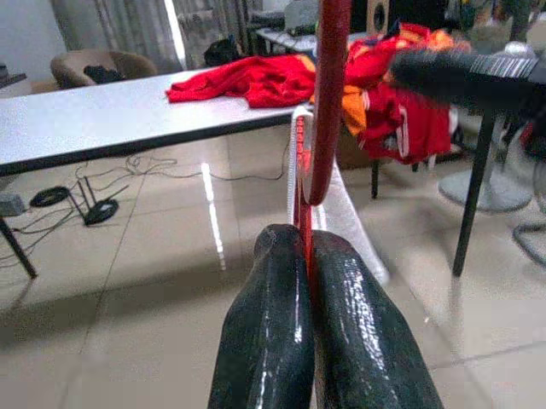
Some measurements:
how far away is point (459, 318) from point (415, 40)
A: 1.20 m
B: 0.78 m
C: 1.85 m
B

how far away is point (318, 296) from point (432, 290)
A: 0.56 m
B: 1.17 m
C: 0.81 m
B

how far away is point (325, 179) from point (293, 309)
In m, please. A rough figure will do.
0.03 m.

